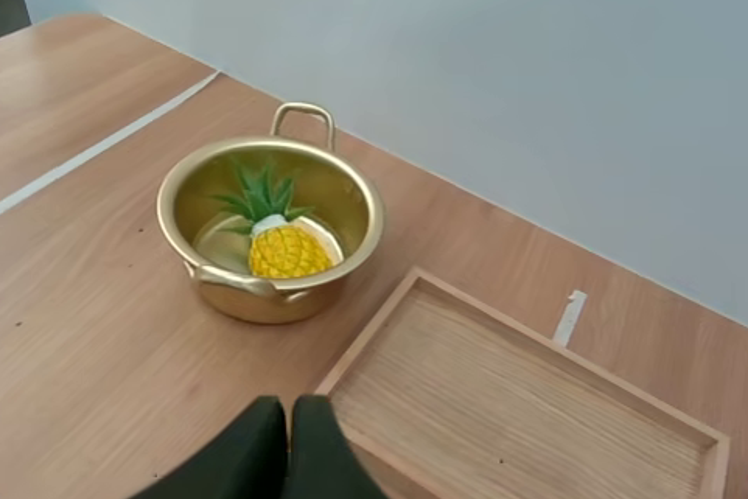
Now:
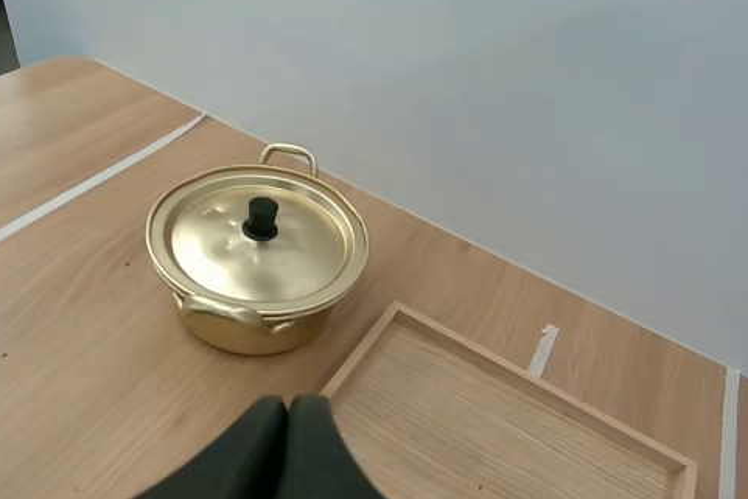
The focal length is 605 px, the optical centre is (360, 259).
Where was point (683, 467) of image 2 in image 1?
[715, 441]
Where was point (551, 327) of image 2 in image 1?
[578, 293]
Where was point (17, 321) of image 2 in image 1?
[31, 289]
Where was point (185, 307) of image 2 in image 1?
[196, 277]
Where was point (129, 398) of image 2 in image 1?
[143, 368]
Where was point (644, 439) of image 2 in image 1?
[674, 412]
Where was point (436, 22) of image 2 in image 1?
out of view
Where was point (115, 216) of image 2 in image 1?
[128, 180]
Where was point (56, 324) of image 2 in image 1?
[69, 292]
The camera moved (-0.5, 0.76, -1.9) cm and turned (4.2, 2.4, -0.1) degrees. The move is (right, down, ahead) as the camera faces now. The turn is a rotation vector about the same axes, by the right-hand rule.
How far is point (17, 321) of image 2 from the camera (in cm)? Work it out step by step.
Match in image 1: (31, 289)
Lens distortion: small
With the camera's turn undone = (31, 289) rotated by (-4.2, -2.4, 0.1) degrees = (-5, 334)
Shift in x = -5 - 17 = -22 px
Pixels from centre = -5 - 360 = -365 px
Depth = (focal length * move right - pixels from centre * move ahead) / shift = (605 * (-0.5) - (-365) * (-1.9)) / (-22) = (-302.5 - 693.5) / (-22) = -996 / (-22) = 45.3 cm
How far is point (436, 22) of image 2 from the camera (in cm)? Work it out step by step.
Match in image 1: out of view, so can't triangulate
Depth by eye: about 51.4 cm
